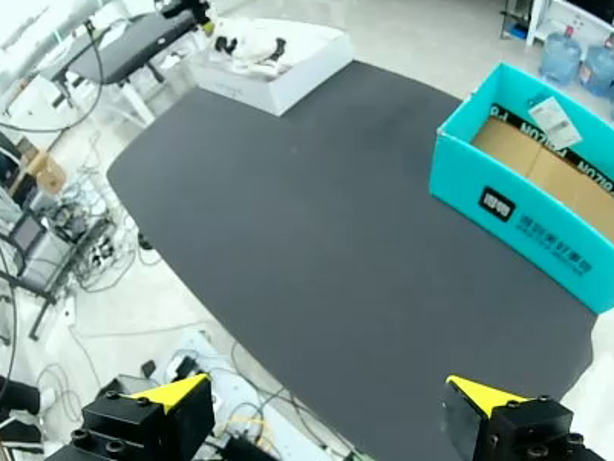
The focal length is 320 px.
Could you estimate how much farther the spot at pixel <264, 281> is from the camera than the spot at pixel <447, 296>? Around 0.3 ft.
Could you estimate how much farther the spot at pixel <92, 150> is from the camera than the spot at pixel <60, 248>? Around 2.6 ft.
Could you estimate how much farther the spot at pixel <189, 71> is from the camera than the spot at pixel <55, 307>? Around 3.4 ft.
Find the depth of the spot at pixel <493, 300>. Around 1.5 ft.
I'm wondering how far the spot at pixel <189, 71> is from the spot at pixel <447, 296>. Around 9.9 ft.
